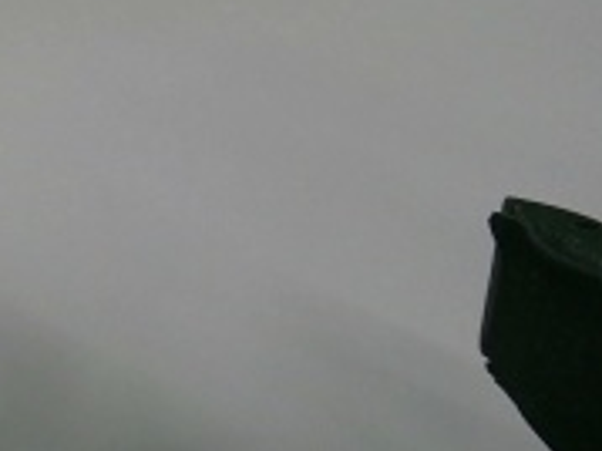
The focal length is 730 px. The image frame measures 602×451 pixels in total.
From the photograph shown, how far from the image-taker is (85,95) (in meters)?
0.196

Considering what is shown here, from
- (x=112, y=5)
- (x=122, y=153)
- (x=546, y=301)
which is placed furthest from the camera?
(x=112, y=5)

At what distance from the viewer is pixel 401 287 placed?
0.172m

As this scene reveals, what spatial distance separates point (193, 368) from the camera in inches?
5.71

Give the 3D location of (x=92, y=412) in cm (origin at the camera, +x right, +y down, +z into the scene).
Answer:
(-3.9, 3.5, 13.3)

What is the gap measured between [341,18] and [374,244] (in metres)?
0.103

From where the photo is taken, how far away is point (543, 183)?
0.209 m

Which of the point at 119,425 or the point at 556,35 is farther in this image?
the point at 556,35

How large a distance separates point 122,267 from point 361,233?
58 millimetres

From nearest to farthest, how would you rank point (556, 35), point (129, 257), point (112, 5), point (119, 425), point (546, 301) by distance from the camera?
point (546, 301)
point (119, 425)
point (129, 257)
point (112, 5)
point (556, 35)

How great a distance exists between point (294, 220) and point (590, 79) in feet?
0.417

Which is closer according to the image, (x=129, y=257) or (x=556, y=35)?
(x=129, y=257)

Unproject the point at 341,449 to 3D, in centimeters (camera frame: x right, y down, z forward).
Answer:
(0.7, 4.1, 14.2)

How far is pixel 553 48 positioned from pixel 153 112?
0.143 m

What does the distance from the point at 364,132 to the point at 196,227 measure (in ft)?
0.202

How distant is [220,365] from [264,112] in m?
0.084

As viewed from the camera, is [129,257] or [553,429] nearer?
[553,429]

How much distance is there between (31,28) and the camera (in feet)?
0.695

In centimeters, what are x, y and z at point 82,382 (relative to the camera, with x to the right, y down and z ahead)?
(-4.2, 3.0, 13.7)

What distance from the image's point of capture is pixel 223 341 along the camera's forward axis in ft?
0.497

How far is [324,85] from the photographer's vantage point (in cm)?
22.2

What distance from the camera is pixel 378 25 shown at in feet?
0.828

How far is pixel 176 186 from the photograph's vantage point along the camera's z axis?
179 millimetres
